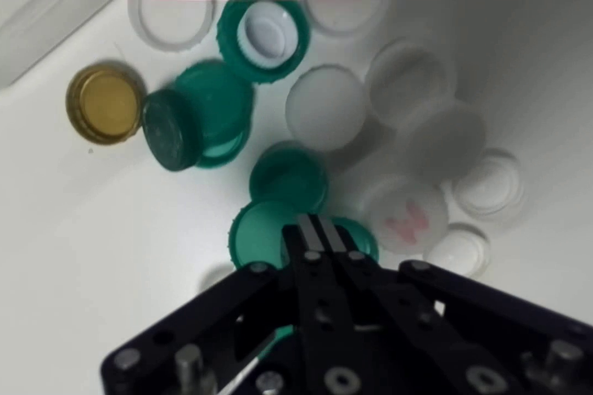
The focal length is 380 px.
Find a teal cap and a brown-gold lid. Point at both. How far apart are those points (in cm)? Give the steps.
Teal cap: at (287, 176), depth ~ 19.7 cm
Brown-gold lid: at (105, 94), depth ~ 19.9 cm
Offset across the image ~ 10.6 cm
Depth offset = 19.9 - 19.7 = 0.2 cm
Distance = sqrt(offset across the image**2 + depth offset**2) = sqrt(10.6**2 + 0.2**2) = 10.6 cm
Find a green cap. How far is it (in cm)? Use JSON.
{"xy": [263, 75], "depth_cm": 17.0}
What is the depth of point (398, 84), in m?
0.185
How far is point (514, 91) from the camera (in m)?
0.180
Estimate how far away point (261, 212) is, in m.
0.184
